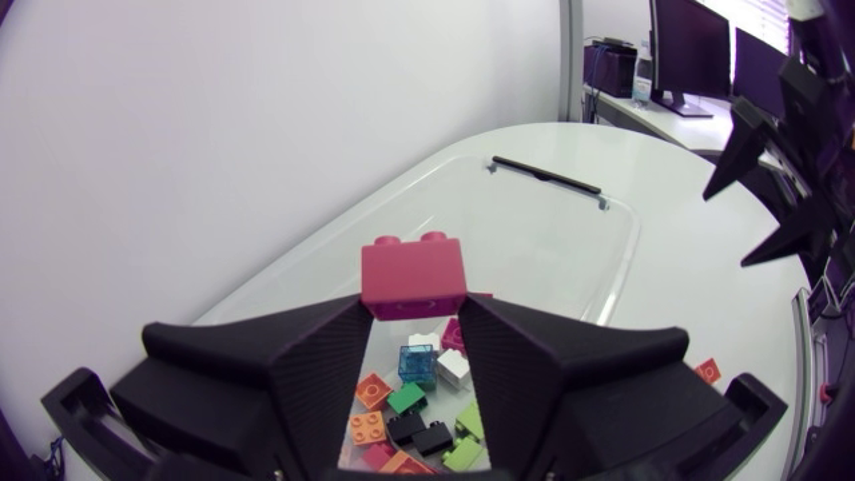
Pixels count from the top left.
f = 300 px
From the viewpoint of this photo, the red duplo brick is 0.097 m away.
For the red duplo brick, the width is 0.034 m.
